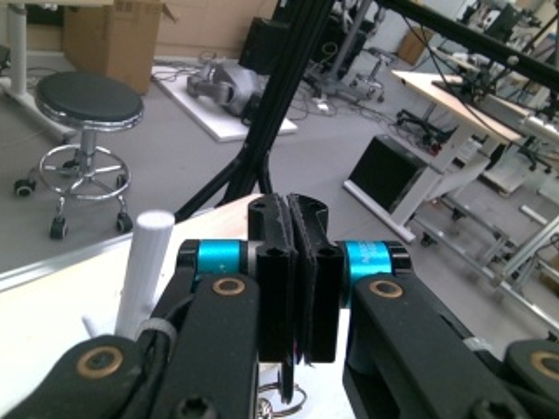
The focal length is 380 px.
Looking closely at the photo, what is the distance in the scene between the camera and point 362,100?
144.73 inches

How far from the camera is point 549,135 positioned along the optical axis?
1526mm

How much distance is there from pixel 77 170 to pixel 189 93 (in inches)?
46.93

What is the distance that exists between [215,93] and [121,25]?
2.020 feet

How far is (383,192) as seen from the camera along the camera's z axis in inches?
83.59

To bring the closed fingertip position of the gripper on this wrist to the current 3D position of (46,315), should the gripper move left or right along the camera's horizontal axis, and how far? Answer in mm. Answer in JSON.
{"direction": "left", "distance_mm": 262}

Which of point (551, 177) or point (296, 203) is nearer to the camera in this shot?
point (296, 203)

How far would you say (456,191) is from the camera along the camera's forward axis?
2.521 metres

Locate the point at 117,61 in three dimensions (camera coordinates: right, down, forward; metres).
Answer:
(-0.864, -0.789, 1.953)

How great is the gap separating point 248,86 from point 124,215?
4.016 feet

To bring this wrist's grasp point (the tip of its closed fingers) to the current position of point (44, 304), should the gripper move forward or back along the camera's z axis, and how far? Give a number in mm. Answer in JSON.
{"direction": "forward", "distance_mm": 300}

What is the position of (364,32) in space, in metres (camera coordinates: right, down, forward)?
(0.781, -1.655, 3.600)

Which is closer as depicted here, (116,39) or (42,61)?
(116,39)

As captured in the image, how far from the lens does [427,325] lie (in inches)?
2.50

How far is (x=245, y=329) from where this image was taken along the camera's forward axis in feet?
0.198

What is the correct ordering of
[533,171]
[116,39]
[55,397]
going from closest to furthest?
1. [55,397]
2. [116,39]
3. [533,171]

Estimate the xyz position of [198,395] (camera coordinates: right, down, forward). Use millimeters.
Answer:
(-10, 24, 48)

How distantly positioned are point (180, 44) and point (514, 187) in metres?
2.907

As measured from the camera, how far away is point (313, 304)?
8.3 centimetres

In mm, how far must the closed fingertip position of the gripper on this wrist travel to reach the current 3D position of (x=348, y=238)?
1808

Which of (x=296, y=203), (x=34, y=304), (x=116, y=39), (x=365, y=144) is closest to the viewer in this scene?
(x=296, y=203)

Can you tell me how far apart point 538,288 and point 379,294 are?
2.590 meters

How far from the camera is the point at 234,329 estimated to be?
0.060 metres

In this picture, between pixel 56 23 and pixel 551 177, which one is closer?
pixel 56 23

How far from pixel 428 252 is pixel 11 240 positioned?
188.9cm

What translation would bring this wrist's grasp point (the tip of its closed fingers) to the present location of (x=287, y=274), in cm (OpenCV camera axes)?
(0.2, 0.7, -3.2)

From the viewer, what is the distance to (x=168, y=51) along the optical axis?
2.729m
